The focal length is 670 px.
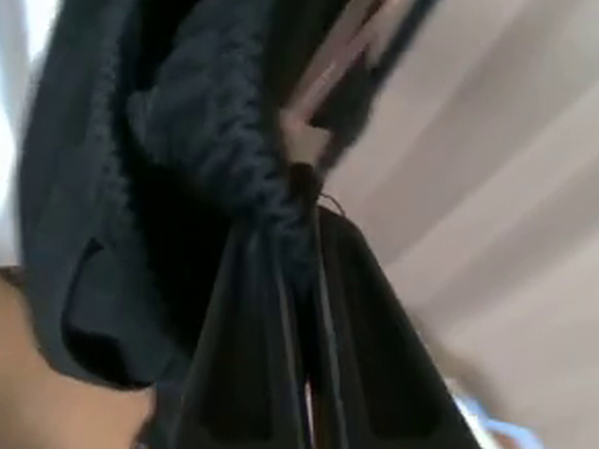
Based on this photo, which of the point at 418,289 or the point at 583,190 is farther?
the point at 418,289

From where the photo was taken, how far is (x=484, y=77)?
896 millimetres

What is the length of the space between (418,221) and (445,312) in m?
0.232

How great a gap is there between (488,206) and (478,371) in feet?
1.500

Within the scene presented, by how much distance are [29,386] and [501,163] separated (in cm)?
89.0

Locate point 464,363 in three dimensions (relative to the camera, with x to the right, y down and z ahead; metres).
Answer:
(0.331, 0.283, 1.377)

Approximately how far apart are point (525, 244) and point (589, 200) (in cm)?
14.1

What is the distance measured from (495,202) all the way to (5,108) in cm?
70.1

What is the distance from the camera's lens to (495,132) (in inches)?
37.28

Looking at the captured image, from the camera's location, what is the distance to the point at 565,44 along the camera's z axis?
802 millimetres

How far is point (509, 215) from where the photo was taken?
1.039 meters

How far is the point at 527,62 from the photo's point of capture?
33.28 inches

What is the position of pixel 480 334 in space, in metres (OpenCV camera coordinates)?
(0.338, 0.208, 1.281)

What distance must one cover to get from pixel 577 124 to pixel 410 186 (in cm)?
30.4

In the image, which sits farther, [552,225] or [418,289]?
[418,289]

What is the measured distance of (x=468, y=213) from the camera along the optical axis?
108.3 centimetres

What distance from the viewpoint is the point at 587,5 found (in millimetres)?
756

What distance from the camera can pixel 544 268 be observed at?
107.4 centimetres

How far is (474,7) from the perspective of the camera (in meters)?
0.835

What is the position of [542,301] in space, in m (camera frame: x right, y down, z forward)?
(0.393, 0.127, 1.122)
